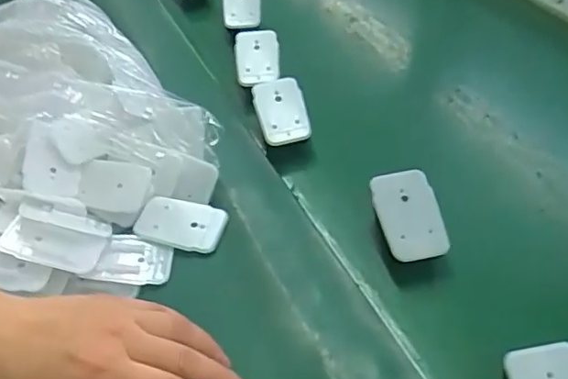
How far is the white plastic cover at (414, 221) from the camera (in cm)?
41.5
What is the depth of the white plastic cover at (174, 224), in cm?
45.9
